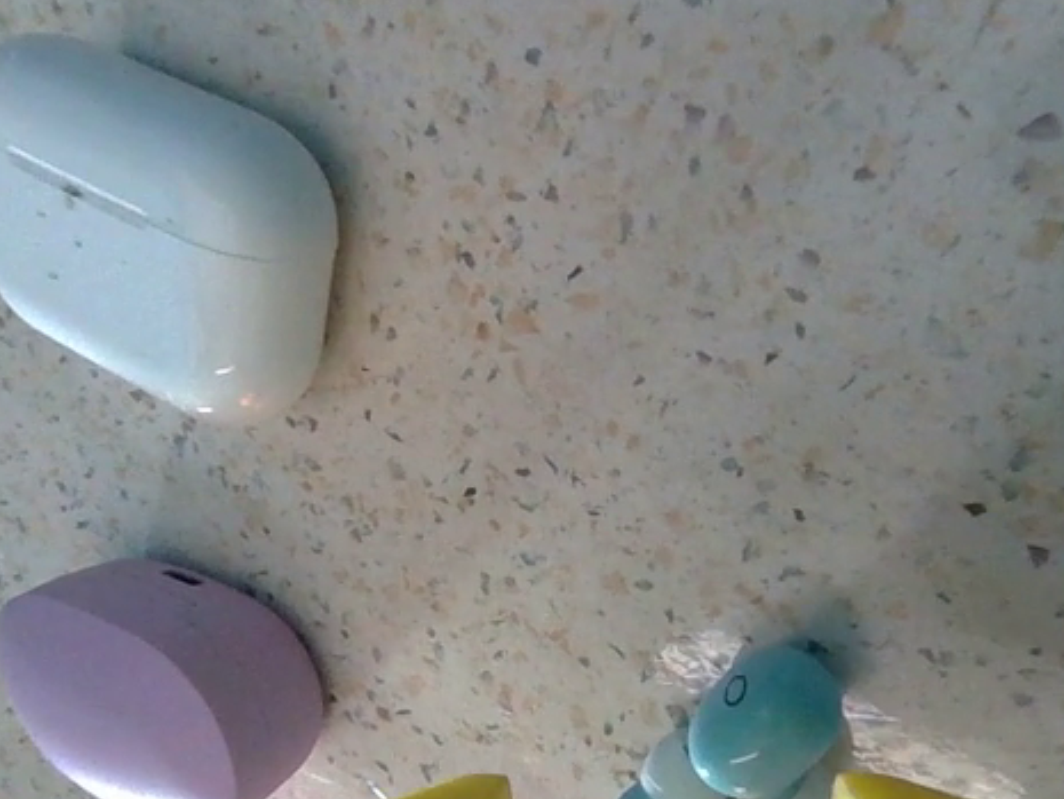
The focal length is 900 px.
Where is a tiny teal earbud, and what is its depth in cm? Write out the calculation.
Location: (769, 717)
Edge pixels: (705, 783), (823, 665)
Apparent span = sqrt((823 - 705)^2 + (783 - 665)^2) = 167 px
Real span: about 2.1 cm
Depth = focal length * real span / apparent span = 900 * 2.1 / 167 = 11.3 cm
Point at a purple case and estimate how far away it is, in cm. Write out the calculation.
Location: (159, 683)
Edge pixels: (22, 596), (289, 774)
Apparent span = sqrt((289 - 22)^2 + (774 - 596)^2) = 321 px
Real span: about 5.4 cm
Depth = focal length * real span / apparent span = 900 * 5.4 / 321 = 15.1 cm
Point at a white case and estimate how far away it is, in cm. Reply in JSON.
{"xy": [159, 230], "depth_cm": 11.2}
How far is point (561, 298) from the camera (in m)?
0.116
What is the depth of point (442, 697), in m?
0.149
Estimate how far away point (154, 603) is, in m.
0.149
